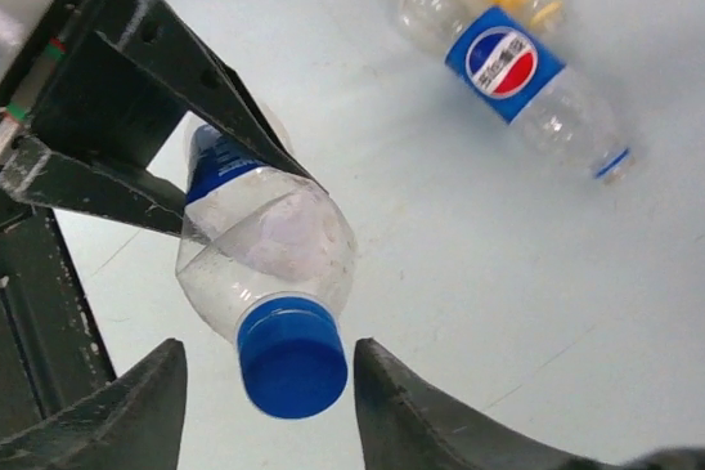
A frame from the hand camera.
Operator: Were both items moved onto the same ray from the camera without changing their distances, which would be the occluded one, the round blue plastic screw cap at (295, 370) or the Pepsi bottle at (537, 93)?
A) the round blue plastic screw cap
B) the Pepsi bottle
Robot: B
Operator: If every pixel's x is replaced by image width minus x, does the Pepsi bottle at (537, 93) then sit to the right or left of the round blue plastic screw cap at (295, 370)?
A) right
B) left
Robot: B
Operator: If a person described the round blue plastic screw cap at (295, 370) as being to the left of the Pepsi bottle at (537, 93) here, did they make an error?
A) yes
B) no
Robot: B
